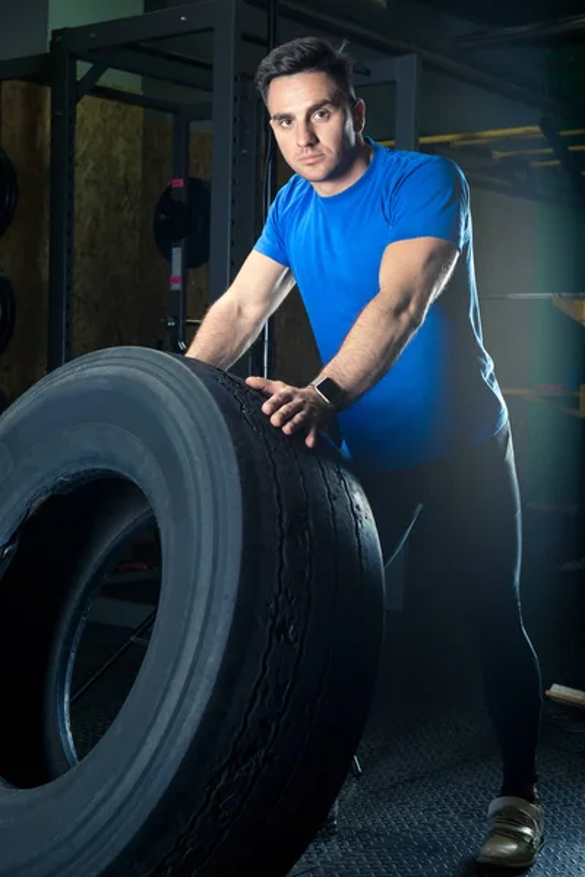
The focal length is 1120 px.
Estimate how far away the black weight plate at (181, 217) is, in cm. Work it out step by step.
Opposite edges: (188, 177), (188, 269)
True size ≈ 36.8 cm
Size in the image = 269 − 177 = 92 px
Distance from the camera = focal length × true size ÷ size in the image = 1120 × 36.8 ÷ 92 = 448.0 cm
